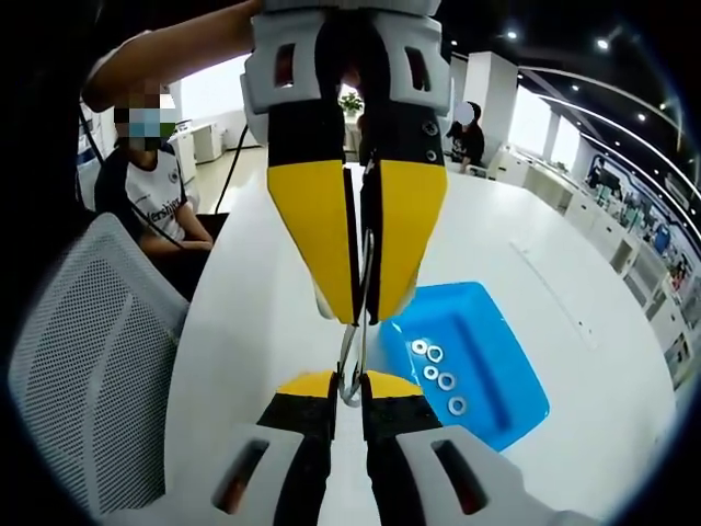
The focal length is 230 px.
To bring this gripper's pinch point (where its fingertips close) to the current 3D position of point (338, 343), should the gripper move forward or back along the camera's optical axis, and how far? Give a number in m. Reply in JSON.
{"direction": "forward", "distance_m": 0.099}

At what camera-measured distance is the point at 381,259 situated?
0.064 m

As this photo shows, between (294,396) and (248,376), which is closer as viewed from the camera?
(294,396)

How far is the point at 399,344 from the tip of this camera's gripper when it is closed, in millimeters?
61

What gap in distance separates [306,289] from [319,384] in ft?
0.634

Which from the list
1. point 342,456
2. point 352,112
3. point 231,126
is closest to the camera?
point 342,456

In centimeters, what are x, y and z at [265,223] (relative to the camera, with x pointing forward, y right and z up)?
(38.3, -15.4, 7.9)

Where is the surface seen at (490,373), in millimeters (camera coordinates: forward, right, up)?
(194, 144, -110)

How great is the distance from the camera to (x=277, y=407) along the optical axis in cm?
6.9

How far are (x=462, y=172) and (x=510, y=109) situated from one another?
2.965 m

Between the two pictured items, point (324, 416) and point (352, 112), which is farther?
point (352, 112)

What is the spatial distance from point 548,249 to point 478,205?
0.742ft

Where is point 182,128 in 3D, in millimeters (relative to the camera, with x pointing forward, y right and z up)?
(2658, -2970, 2424)

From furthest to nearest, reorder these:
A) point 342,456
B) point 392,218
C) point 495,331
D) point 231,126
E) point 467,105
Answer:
point 231,126
point 467,105
point 495,331
point 342,456
point 392,218

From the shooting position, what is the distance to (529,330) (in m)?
0.245

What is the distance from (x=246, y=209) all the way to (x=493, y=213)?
0.593 metres

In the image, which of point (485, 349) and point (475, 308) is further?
point (475, 308)

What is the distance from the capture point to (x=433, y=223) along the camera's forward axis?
6.3cm

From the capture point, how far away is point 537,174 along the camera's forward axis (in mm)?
2077

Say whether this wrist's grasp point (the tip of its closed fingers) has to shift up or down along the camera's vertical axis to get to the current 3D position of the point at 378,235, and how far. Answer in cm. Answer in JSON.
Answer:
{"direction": "up", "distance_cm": 7.1}

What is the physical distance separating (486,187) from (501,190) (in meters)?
0.094

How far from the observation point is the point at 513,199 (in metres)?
0.655

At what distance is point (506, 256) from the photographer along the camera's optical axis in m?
0.373

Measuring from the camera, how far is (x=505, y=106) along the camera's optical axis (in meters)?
2.738

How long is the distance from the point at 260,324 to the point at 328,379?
164 millimetres

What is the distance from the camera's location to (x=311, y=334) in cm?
22.9

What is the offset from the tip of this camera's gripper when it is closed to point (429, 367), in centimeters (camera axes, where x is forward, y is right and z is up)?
(7.8, 7.1, -3.6)
